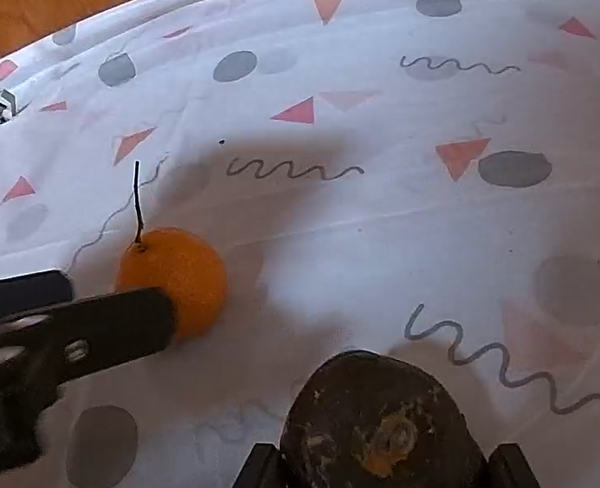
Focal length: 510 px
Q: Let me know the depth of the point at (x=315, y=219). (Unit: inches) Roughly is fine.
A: approximately 8 in
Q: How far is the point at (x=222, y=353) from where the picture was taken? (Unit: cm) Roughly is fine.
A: approximately 17 cm
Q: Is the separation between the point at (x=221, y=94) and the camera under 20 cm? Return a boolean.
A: false
